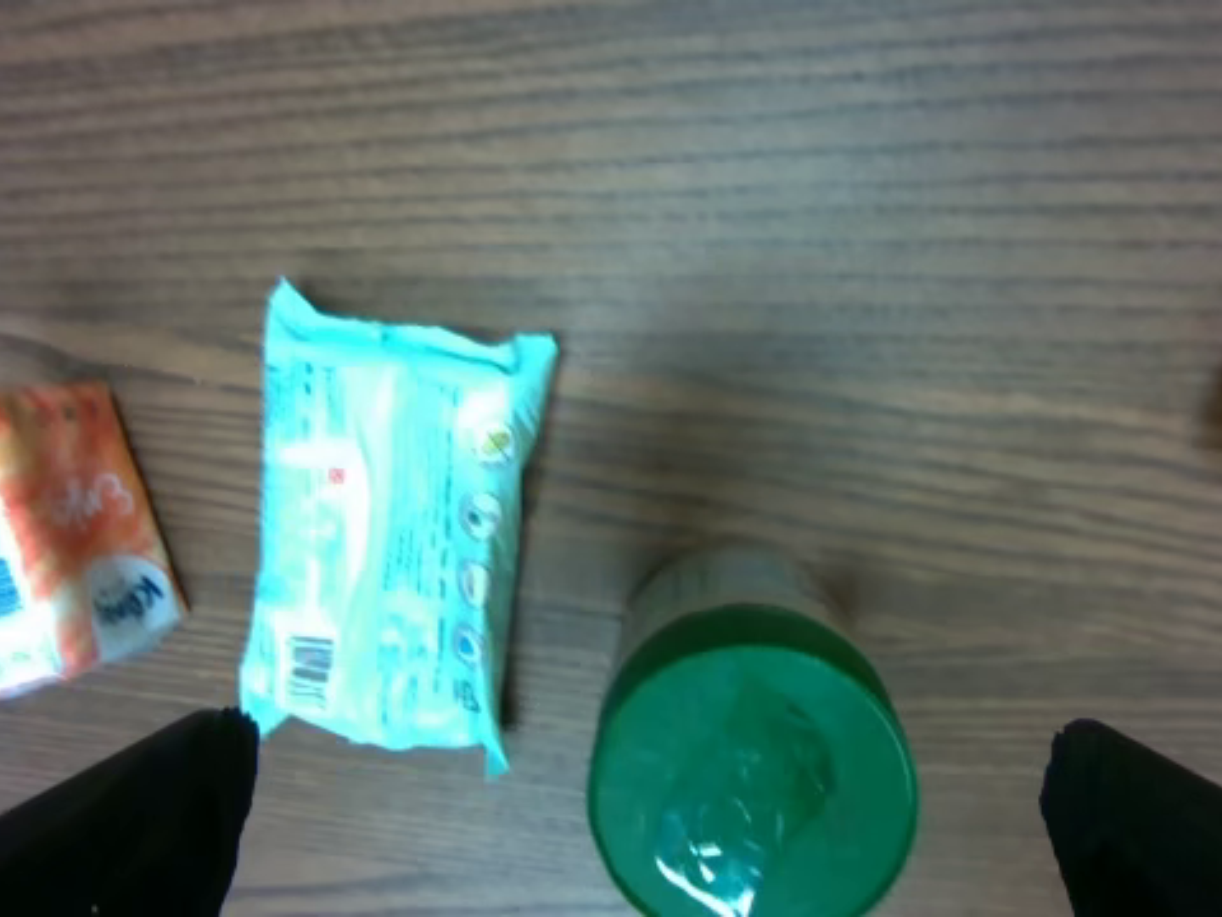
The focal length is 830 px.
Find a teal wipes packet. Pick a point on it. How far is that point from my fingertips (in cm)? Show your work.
Where the fingertips would meet: at (653, 758), depth ≈ 9.5 cm
Teal wipes packet: at (403, 406), depth ≈ 21.3 cm
Forward = object depth - fingertip depth = 21.3 - 9.5 = 11.8 cm
Right of the fingertips ≈ -6.5 cm
Down from the fingertips ≈ -4.7 cm
Straight-line distance = √(forward² + right² + down²) = √(11.8² + (-6.5)² + (-4.7)²) = 14.3 cm
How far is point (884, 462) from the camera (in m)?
0.234
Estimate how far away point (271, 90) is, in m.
0.230
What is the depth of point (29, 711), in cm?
25.9
